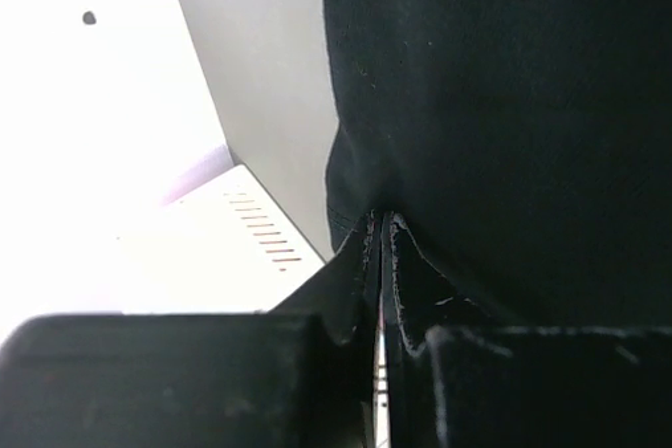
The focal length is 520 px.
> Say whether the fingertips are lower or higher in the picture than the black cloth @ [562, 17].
lower
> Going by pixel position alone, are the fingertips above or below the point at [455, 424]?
above
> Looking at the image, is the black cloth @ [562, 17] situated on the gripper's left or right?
right
